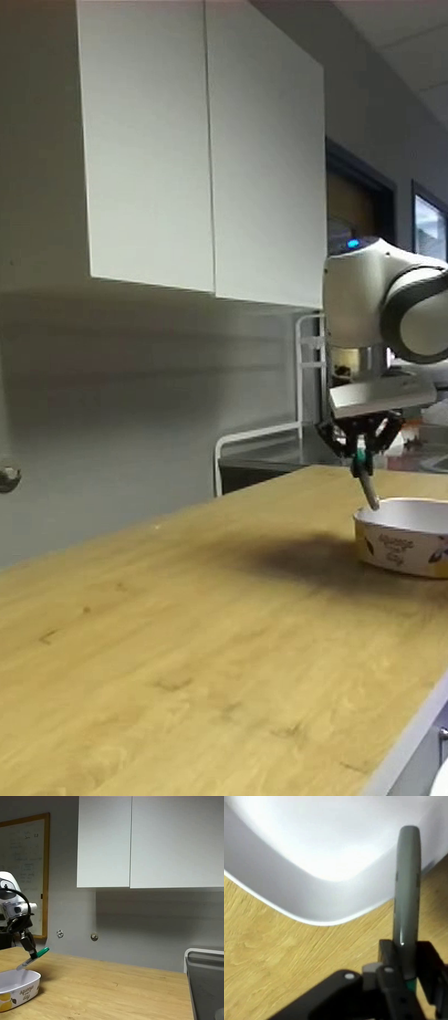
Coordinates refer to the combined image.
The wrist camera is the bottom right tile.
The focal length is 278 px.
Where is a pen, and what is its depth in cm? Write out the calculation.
Position in the image: (408, 898)
Endpoints: (394, 901), (419, 902)
Apparent span = sqrt((419 - 394)^2 + (902 - 901)^2) = 25 px
Real span: about 1.4 cm
Depth = focal length * real span / apparent span = 278 * 1.4 / 25 = 15.6 cm
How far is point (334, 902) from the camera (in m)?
0.234
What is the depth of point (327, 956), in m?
0.356
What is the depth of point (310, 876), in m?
0.264
